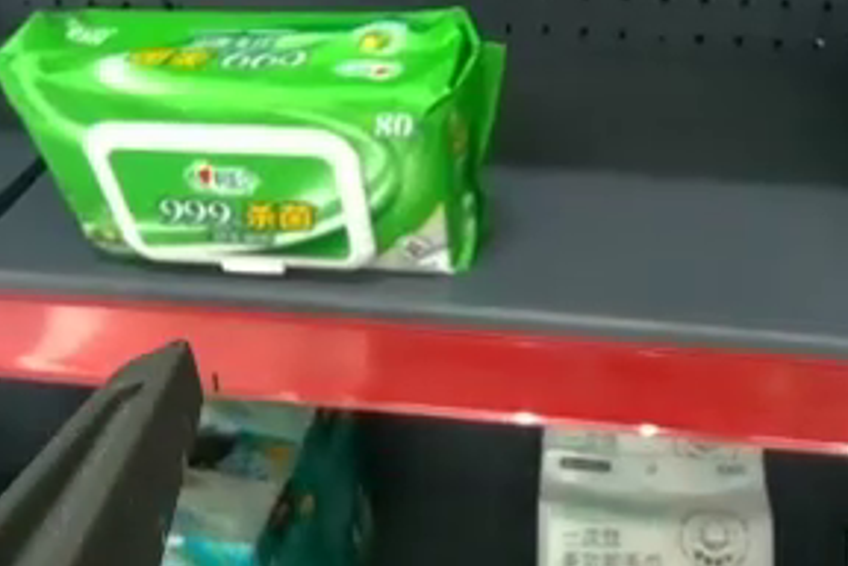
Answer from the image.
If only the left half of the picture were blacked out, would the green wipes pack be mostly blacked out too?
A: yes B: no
A
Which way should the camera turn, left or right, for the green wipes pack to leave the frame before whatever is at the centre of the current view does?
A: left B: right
B
